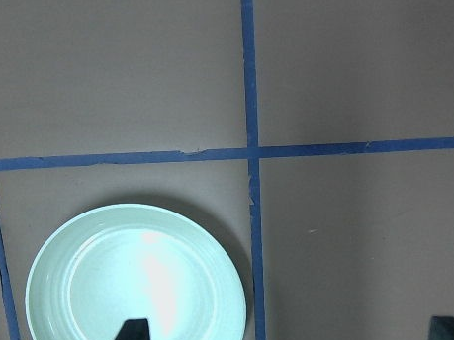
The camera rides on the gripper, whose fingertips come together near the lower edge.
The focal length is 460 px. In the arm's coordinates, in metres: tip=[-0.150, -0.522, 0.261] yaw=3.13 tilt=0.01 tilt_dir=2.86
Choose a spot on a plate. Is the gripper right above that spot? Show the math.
Plate: at (119, 263)
Where the gripper would land: (272, 201)
Offset right in the picture ~ -0.141 m
Offset up in the picture ~ -0.054 m
Picture right, in the arm's axes = (cos(yaw), sin(yaw)) = (cos(3.13), sin(3.13)) = (-1.000, 0.012)
Picture up, in the arm's axes = (-sin(yaw), cos(yaw)) = (-0.012, -1.000)
Move = offset right * picture right + offset up * picture up = -0.141 * (-1.000, 0.012) + (-0.054) * (-0.012, -1.000) = (0.142, 0.052) m
Goal = tip + move = (-0.150, -0.522) + (0.142, 0.052) = (-0.008, -0.470) m
Distance to move = sqrt(0.142**2 + 0.052**2) = 0.151 m
Lined up (within 0.02 m)? 0.151 >= 0.02, so no
